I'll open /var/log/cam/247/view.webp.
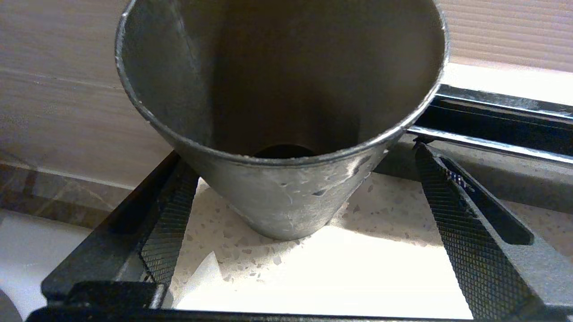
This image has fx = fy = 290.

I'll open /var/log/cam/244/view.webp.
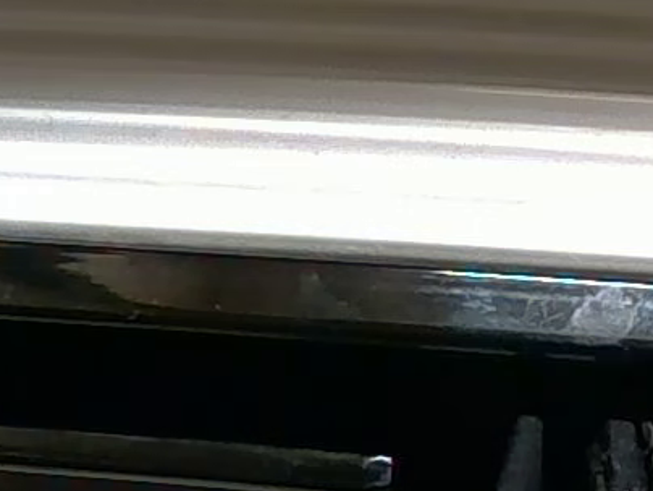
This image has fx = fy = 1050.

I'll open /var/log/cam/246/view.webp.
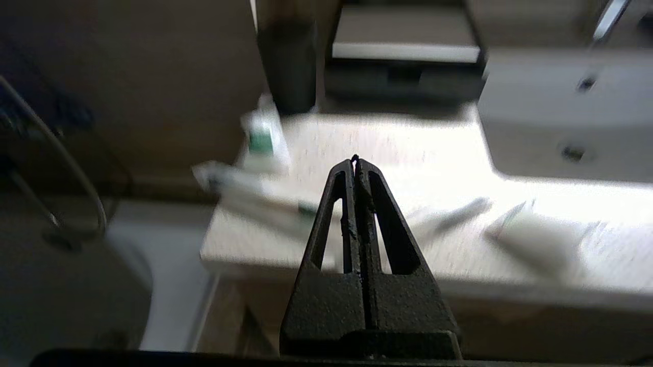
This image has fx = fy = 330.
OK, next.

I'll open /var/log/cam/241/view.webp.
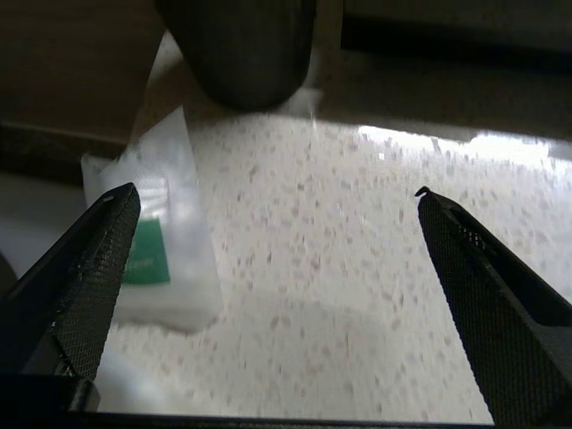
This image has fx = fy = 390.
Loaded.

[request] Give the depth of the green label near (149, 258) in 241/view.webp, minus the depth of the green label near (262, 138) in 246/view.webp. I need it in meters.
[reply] -0.248 m
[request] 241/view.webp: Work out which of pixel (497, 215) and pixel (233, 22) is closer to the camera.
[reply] Pixel (233, 22)
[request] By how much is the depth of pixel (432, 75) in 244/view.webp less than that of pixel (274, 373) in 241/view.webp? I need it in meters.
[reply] 0.060 m
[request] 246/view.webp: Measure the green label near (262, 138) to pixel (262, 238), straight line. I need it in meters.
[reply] 0.124 m
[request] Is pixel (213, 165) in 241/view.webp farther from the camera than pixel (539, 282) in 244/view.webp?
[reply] Yes
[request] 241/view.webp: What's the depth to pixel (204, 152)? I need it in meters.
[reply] 0.193 m
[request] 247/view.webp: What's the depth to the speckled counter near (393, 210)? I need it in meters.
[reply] 0.163 m
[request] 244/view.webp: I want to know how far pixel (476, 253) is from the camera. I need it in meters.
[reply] 0.091 m
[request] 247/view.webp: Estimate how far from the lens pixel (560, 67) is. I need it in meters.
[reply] 0.121 m
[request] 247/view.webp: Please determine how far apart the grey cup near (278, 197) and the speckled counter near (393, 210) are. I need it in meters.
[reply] 0.115 m
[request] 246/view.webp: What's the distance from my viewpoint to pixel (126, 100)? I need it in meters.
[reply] 0.587 m
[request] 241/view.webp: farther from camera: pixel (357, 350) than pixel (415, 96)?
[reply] No
